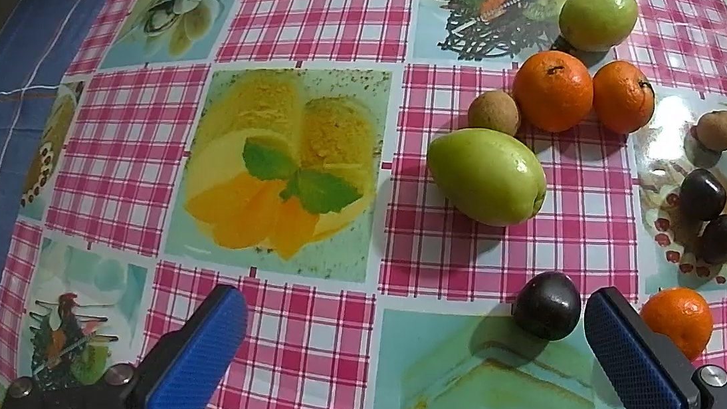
(1) Planning a pinch grasp: is the green apple seen at (488, 175) narrower than the 2 centimetres finger gap?
Solution: nope
(2) Estimate the distance from the camera to the dark round fruit seen at (547, 310).
Solution: about 14.9 centimetres
(3) distance the green apple seen at (488, 175) and the dark round fruit seen at (547, 310)
Solution: about 5.9 centimetres
